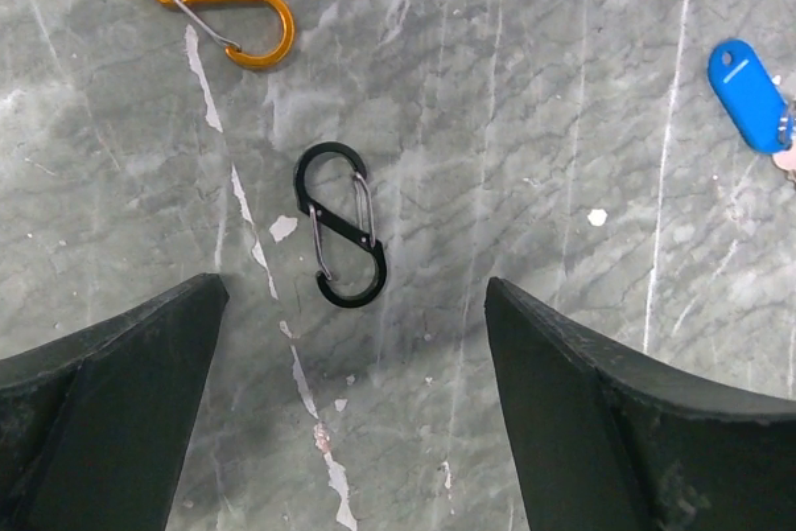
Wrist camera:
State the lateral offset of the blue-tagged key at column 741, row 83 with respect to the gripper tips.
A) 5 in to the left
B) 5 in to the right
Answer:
B
